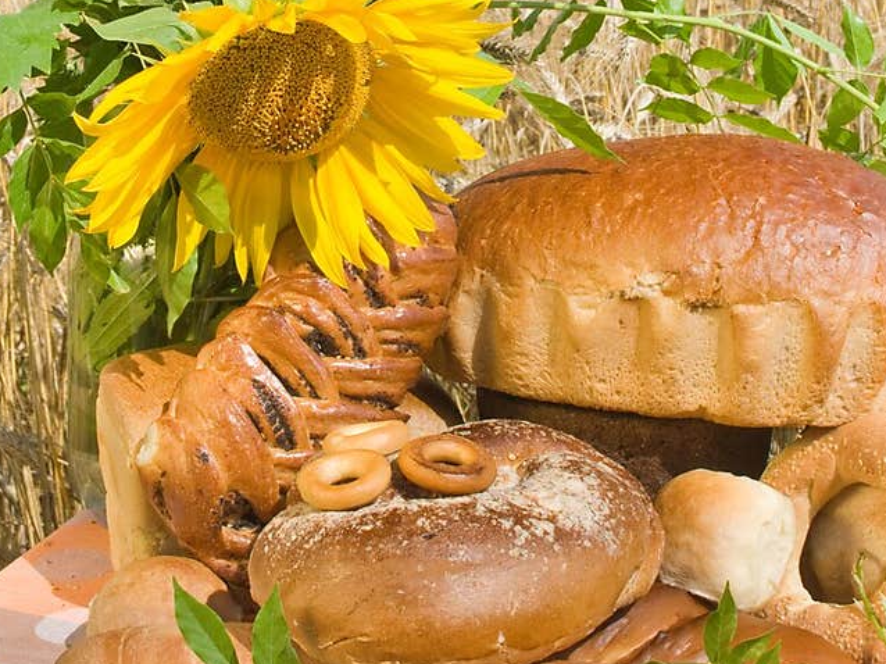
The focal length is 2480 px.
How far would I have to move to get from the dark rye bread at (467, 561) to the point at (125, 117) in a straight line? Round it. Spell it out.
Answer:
Thirty centimetres.
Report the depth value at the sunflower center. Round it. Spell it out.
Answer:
One hundred thirty-six centimetres.
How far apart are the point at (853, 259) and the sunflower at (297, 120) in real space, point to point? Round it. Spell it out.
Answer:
Thirty-two centimetres.
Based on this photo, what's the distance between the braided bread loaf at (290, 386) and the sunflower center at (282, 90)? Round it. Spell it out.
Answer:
Seventeen centimetres.
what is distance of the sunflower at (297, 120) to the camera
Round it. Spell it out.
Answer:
One hundred thirty-seven centimetres.
